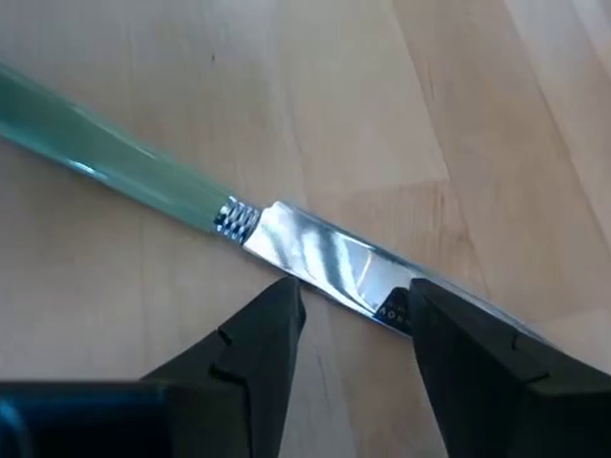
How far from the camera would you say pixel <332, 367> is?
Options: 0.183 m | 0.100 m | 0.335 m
0.100 m
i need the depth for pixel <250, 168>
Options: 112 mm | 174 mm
112 mm
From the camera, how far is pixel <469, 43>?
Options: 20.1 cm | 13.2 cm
13.2 cm
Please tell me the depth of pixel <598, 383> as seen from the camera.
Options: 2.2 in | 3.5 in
2.2 in
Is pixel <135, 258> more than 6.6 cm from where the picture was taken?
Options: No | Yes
Yes
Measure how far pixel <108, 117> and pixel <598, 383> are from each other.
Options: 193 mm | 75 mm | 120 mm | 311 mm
120 mm
